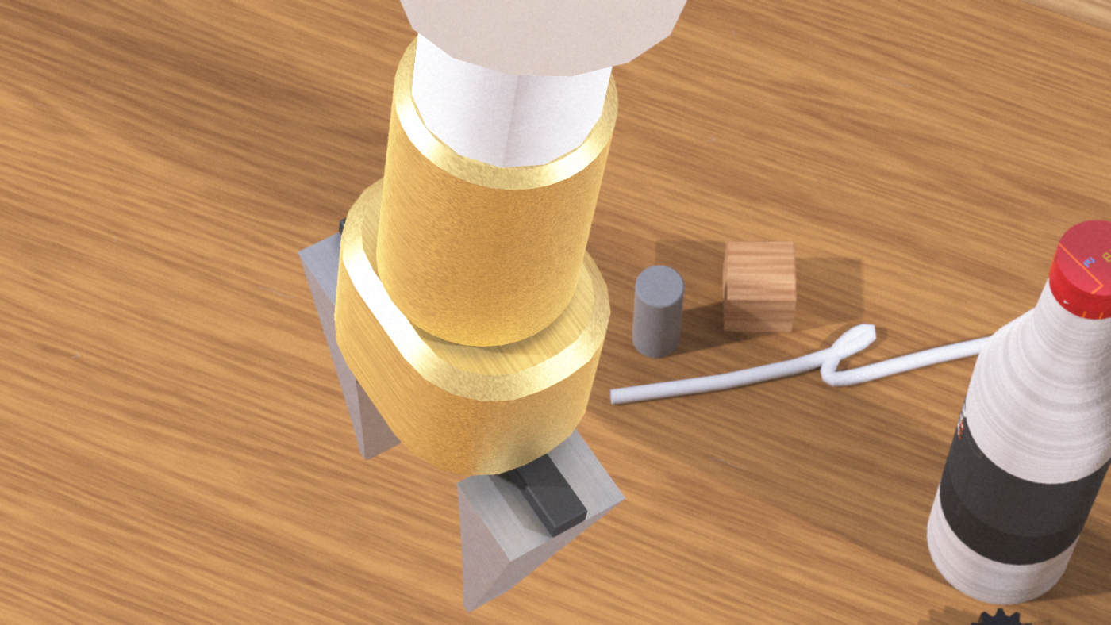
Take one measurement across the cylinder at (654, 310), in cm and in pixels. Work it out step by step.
Actual size ≈ 2.0 cm
Endpoints: (634, 309), (681, 313)
Size in the image = sqrt((681 - 634)^2 + (313 - 309)^2) = 47 px
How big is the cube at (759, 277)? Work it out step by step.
Actual size ≈ 3.9 cm
Endpoints: (759, 241), (759, 331)
Size in the image = 331 - 241 = 90 px
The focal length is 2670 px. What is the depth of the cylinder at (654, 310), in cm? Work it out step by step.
Distance from the camera = focal length * actual size / size in the image = 2670 * 2.0 / 47 = 113.6 cm
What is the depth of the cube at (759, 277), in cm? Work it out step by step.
Distance from the camera = focal length * actual size / size in the image = 2670 * 3.9 / 90 = 115.7 cm
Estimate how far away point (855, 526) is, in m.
1.116
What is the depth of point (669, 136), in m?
1.211
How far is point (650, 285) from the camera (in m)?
1.120
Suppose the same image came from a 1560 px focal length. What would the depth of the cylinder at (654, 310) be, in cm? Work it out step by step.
Distance from the camera = focal length * actual size / size in the image = 1560 * 2.0 / 47 = 66.4 cm
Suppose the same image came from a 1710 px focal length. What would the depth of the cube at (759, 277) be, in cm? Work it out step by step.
Distance from the camera = focal length * actual size / size in the image = 1710 * 3.9 / 90 = 74.1 cm
